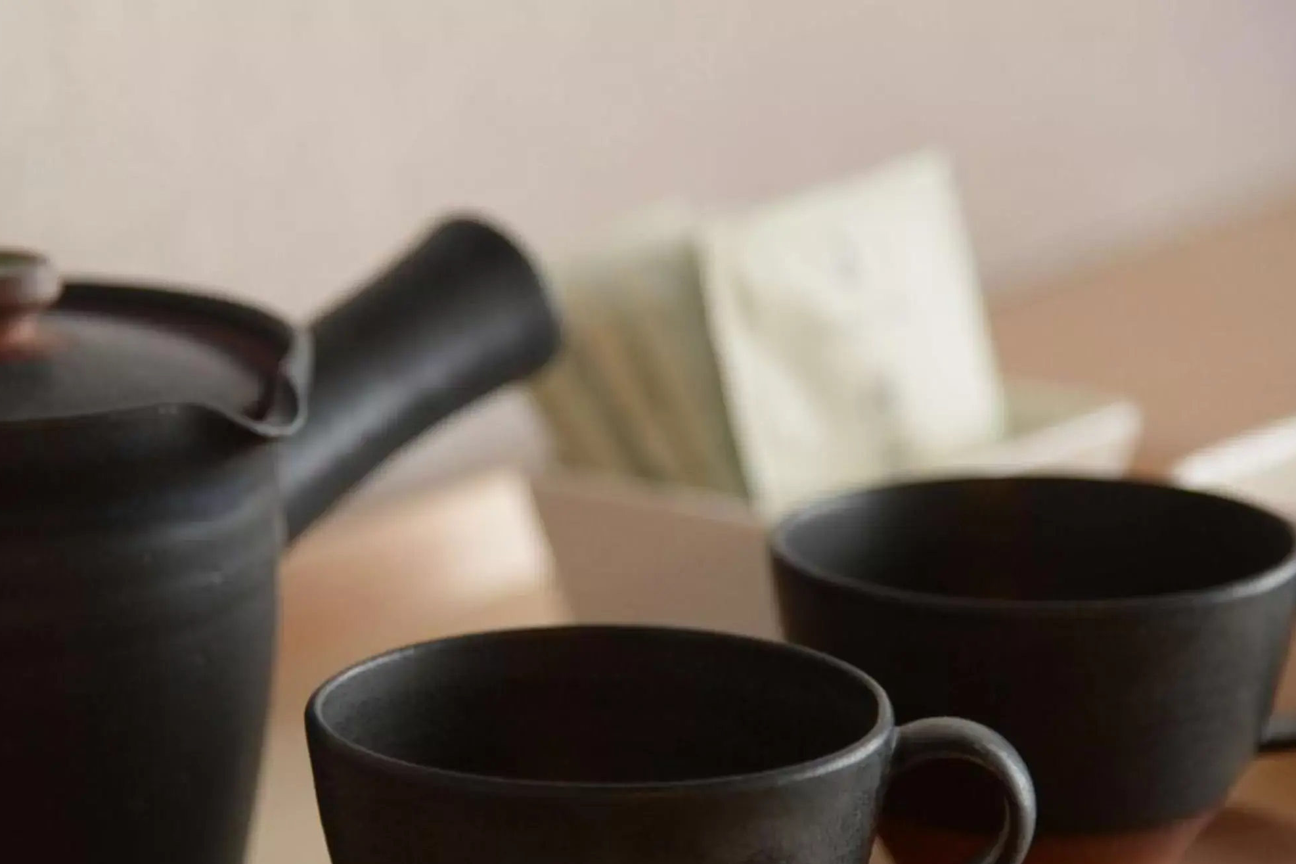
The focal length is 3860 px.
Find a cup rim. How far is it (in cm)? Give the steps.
Pixel: (601, 790)
Endpoints: (305, 723), (893, 723)
Apparent span = 893 - 305 = 588 px
Real span: about 8.7 cm
Distance from the camera = focal length * real span / apparent span = 3860 * 8.7 / 588 = 57.1 cm
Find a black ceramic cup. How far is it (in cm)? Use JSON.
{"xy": [625, 859], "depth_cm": 56.1}
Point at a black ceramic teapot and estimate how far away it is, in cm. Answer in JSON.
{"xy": [41, 590], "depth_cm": 65.3}
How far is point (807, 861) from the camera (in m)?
0.58
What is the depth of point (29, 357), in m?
0.67
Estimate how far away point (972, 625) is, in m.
0.65
